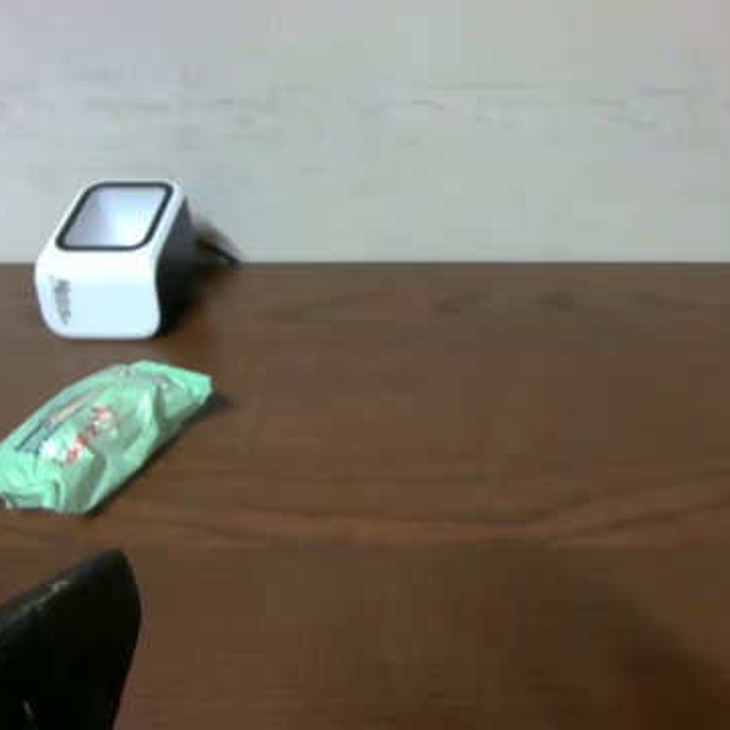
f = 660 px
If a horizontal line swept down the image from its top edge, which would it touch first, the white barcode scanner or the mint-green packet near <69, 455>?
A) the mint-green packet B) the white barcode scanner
B
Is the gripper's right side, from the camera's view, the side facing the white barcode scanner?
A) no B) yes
A
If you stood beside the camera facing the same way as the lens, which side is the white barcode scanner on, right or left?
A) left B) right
A
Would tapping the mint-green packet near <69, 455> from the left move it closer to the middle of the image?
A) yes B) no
A
